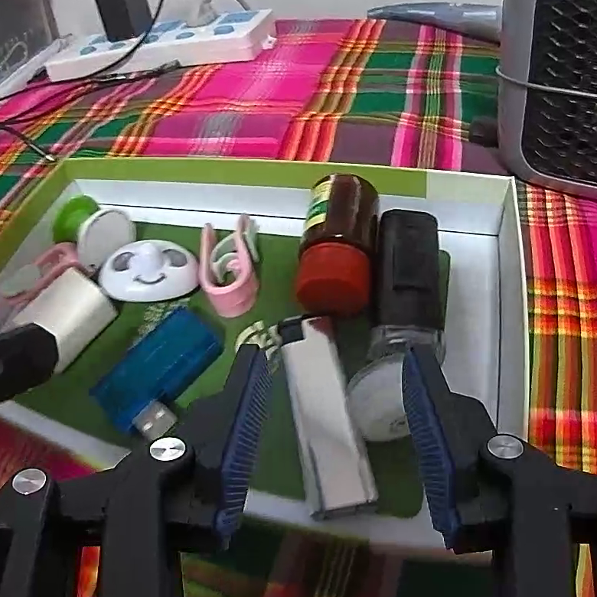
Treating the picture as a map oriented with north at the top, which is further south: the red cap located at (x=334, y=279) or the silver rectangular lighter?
the silver rectangular lighter
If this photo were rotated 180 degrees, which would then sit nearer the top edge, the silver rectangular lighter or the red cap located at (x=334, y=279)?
the silver rectangular lighter
